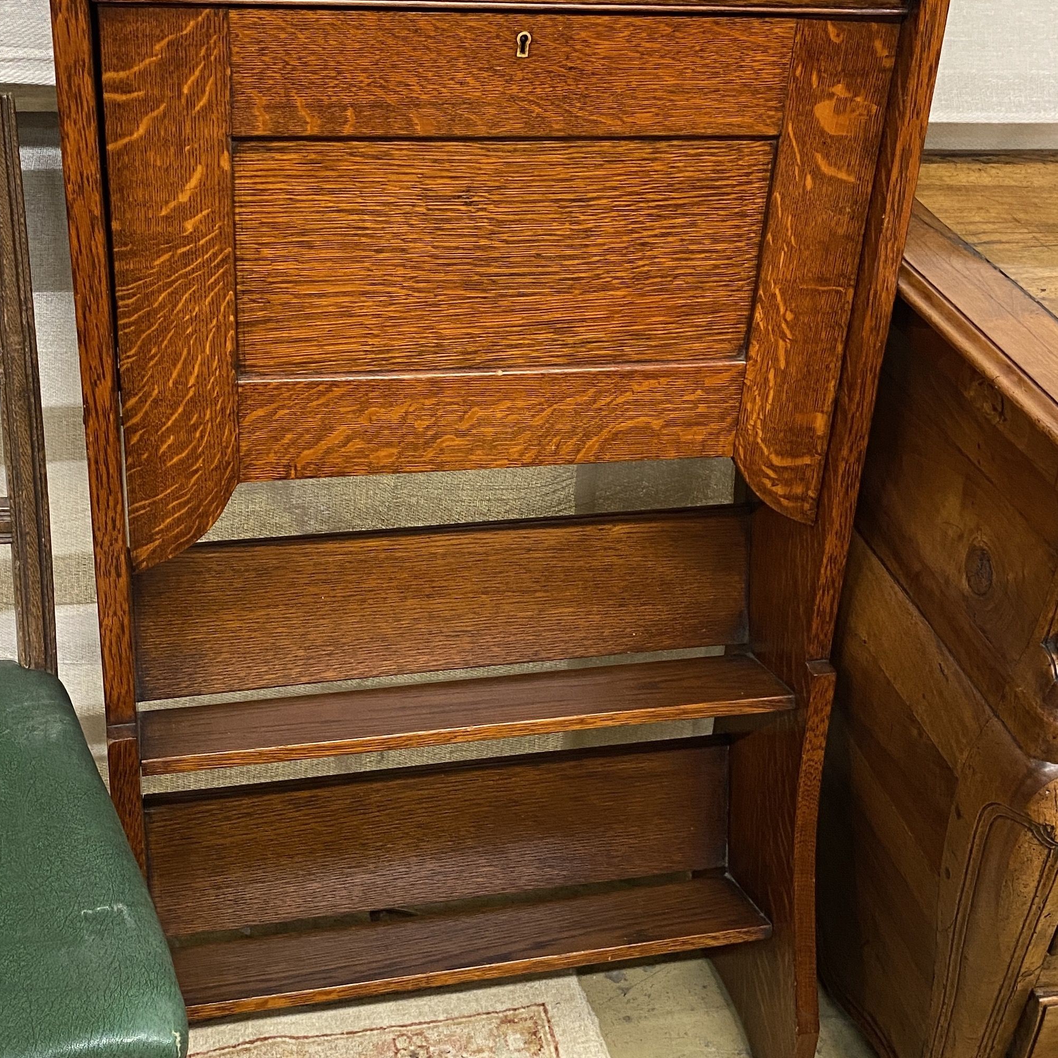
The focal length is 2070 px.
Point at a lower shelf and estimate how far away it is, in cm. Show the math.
Position in the image: (465, 946)
Edge pixels: (180, 980), (750, 908)
Size in the image = √((750 − 180)² + (980 − 908)²) = 575 px
Real size ≈ 61.9 cm
Distance = focal length × real size / size in the image = 2070 × 61.9 / 575 = 222.8 cm
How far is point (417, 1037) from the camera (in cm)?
231.0
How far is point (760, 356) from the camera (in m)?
1.93
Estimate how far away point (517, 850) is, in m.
2.29
